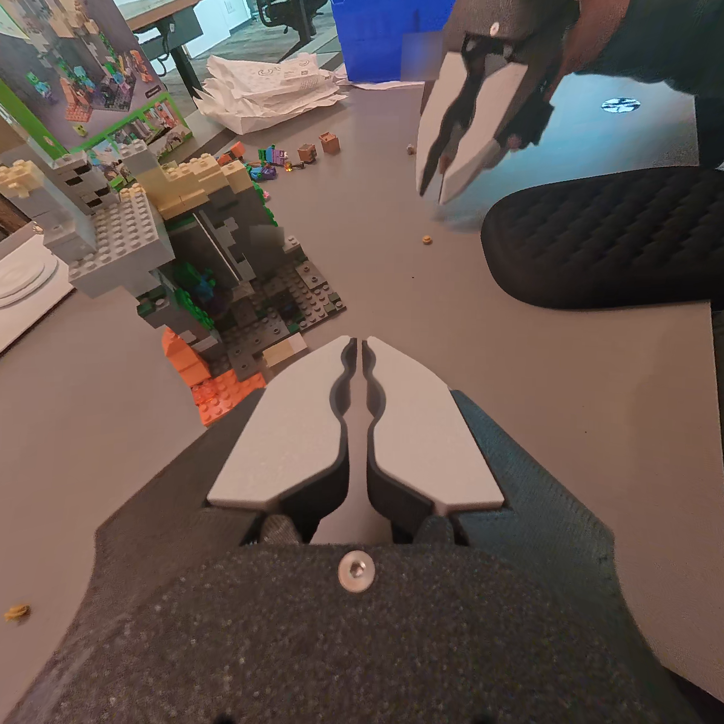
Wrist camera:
> Pixel column 137, row 100 closer than pixel column 10, row 587?
nope
> Estimate the distance from the camera to pixel column 552, row 271.
The distance from the camera to pixel column 552, row 271 comes out to 0.202 m.
> Let me know the depth of pixel column 366, row 71.
The camera sees pixel column 366, row 71 at a depth of 0.513 m.
> Which is further into the scene, pixel column 210, row 383 or pixel column 375, row 554?
Of pixel column 210, row 383 and pixel column 375, row 554, the more remote from the camera is pixel column 210, row 383.
> What distance separates pixel column 366, row 71 from pixel column 238, row 15?
distance from pixel column 366, row 71 to pixel column 238, row 15 is roughly 6.322 m
> Q: distance between pixel column 210, row 383 and pixel column 552, row 271?
In the real scene, pixel column 210, row 383 and pixel column 552, row 271 are separated by 0.248 m, point to point.
> How far off is pixel column 238, row 15 from whoever took this picture?
Measured from the camera, pixel column 238, row 15 is 4.455 m away.
